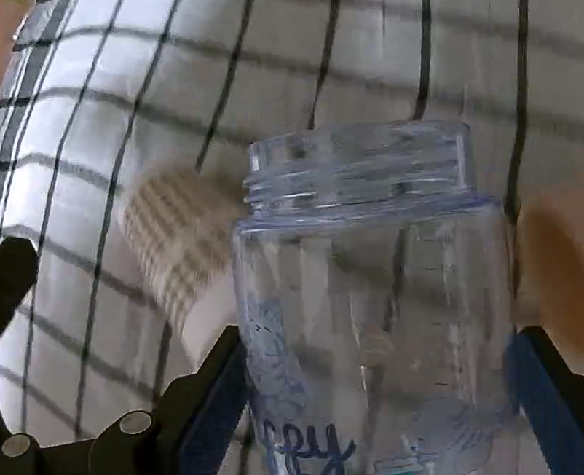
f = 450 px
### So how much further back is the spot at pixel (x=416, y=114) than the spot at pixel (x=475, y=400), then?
0.148 meters

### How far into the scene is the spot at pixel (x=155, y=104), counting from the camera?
0.270 meters

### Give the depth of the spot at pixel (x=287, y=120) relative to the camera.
0.243 meters

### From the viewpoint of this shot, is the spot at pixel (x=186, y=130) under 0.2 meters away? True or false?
False

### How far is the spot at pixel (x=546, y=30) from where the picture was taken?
0.207 meters

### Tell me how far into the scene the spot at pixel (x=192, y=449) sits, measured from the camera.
0.075 meters

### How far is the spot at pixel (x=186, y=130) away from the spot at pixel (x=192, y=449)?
0.216 meters

